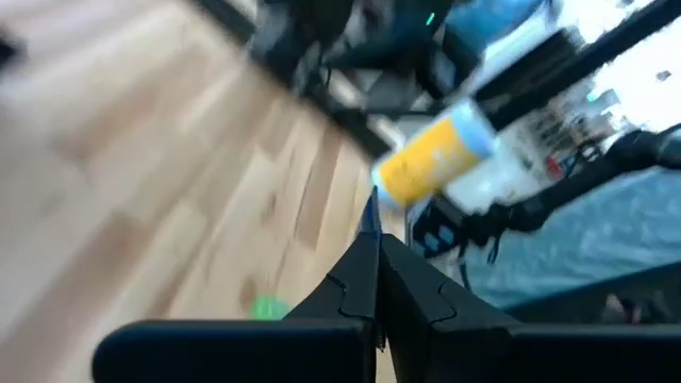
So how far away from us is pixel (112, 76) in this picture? roughly 39.7 centimeters
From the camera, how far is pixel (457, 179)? roughly 63.0 centimeters
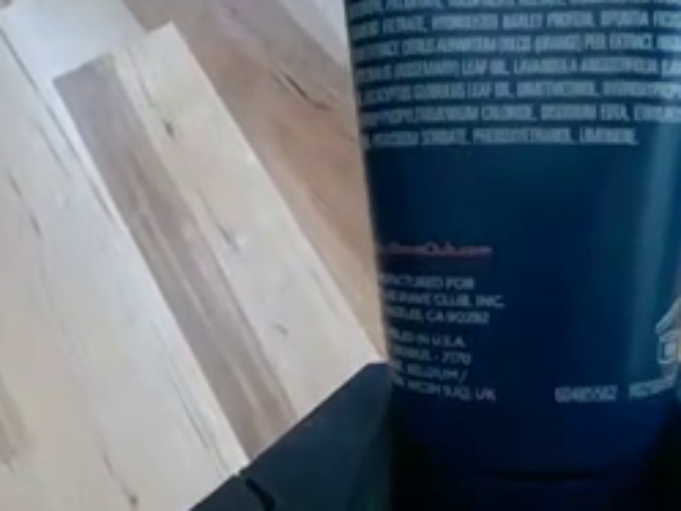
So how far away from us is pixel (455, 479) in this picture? roughly 8.9 centimeters
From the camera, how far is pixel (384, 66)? roughly 8.2 centimeters
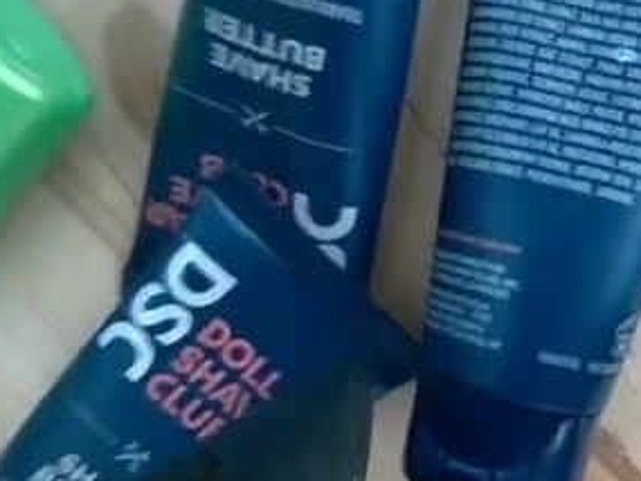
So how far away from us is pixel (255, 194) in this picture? roughly 12.2 centimeters
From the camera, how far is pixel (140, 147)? roughly 14.3 centimeters
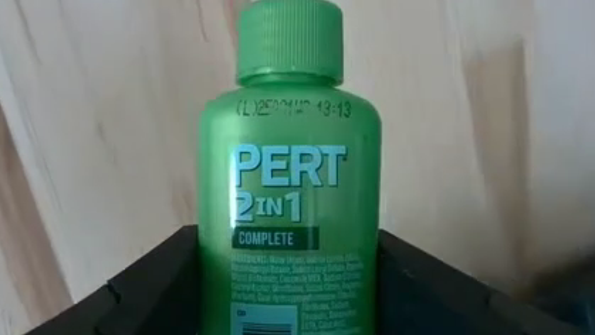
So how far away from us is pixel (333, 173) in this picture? roughly 9.1 centimeters
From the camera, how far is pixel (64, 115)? roughly 16.2 centimeters
